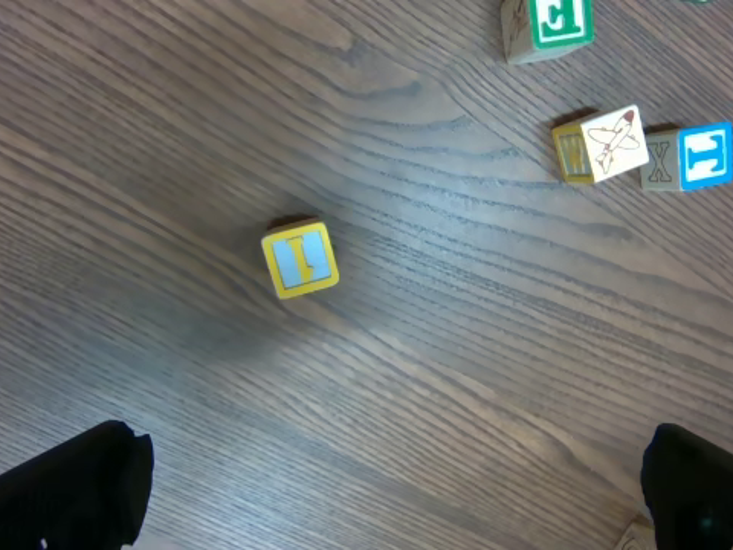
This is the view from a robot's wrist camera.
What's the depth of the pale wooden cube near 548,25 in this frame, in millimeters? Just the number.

222

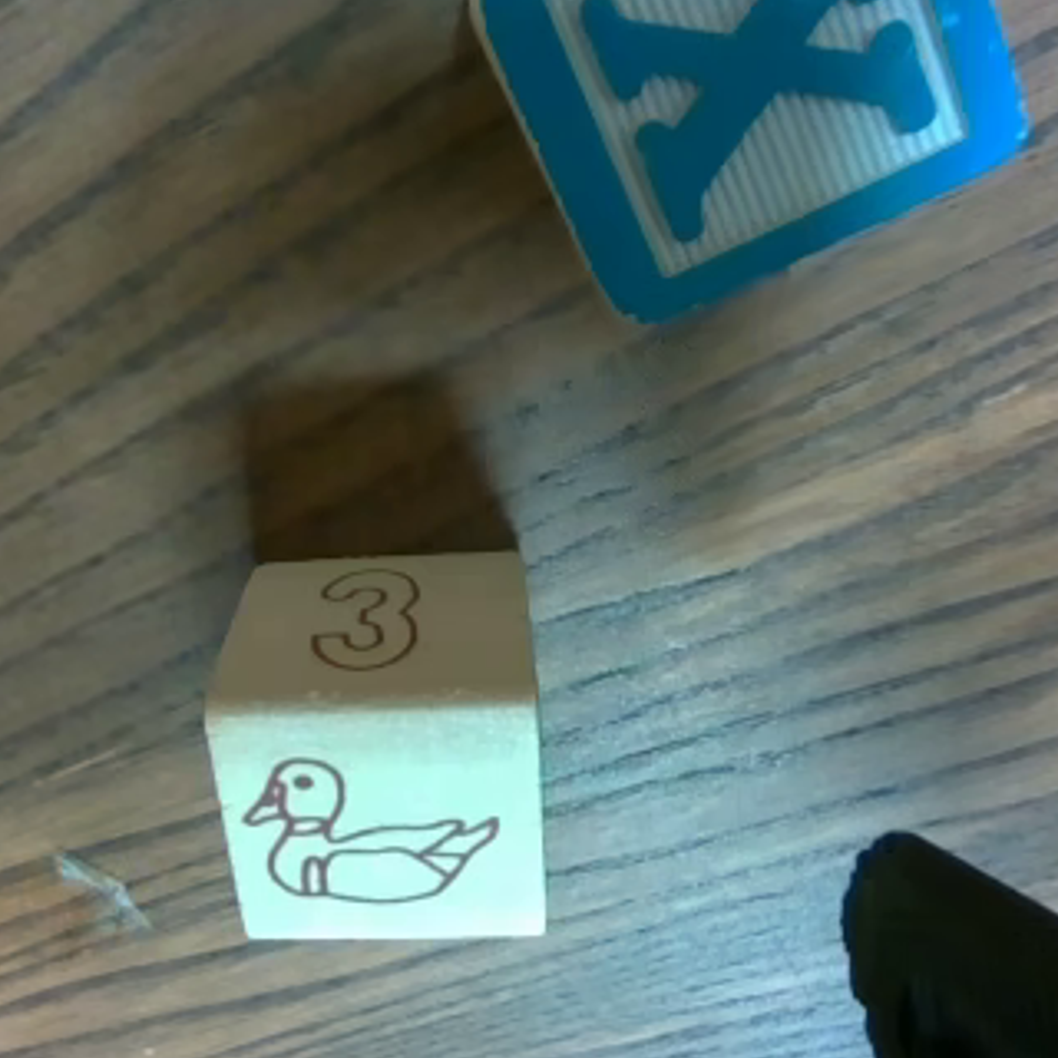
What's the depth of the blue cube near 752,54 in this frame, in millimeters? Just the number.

71

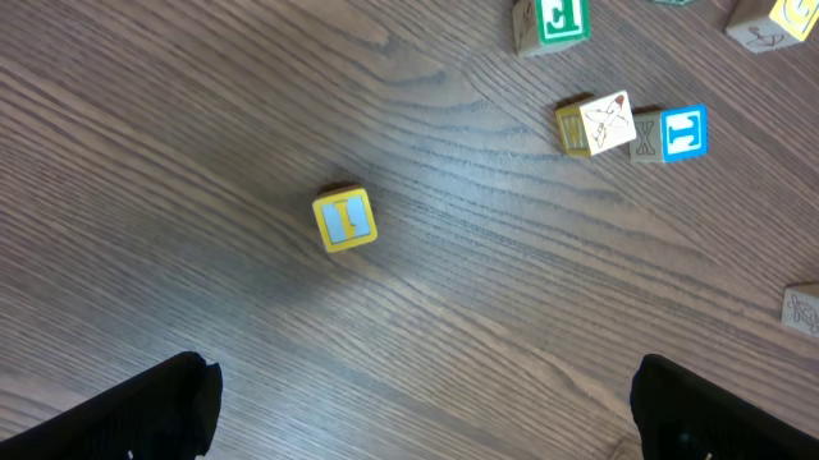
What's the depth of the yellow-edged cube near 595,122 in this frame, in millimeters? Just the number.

238

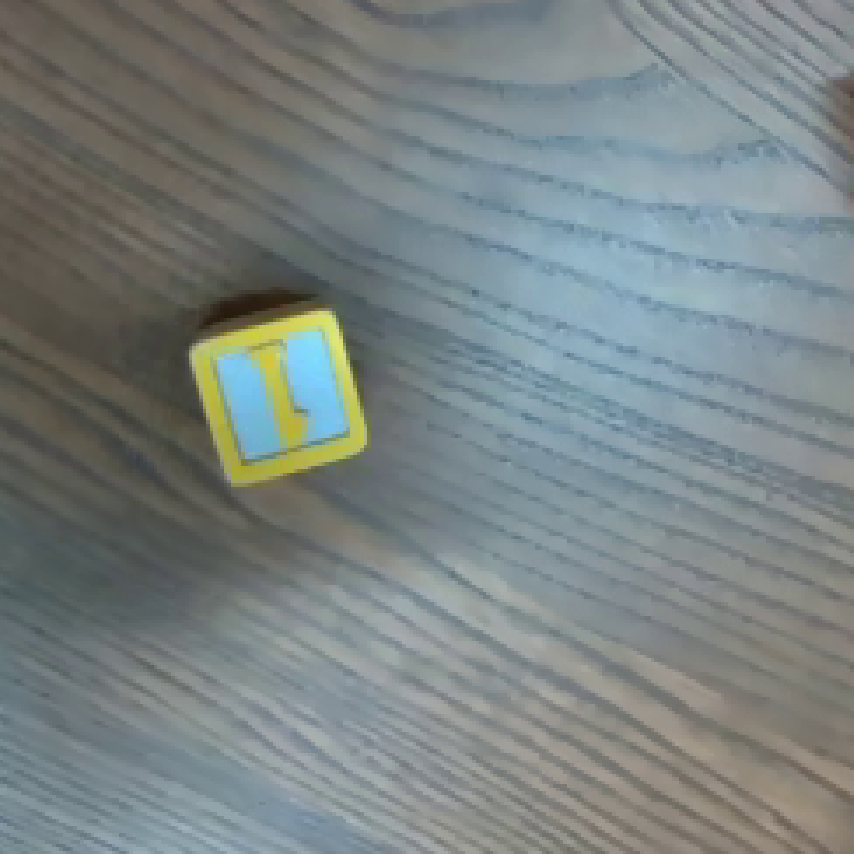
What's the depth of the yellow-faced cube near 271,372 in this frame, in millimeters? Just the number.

224

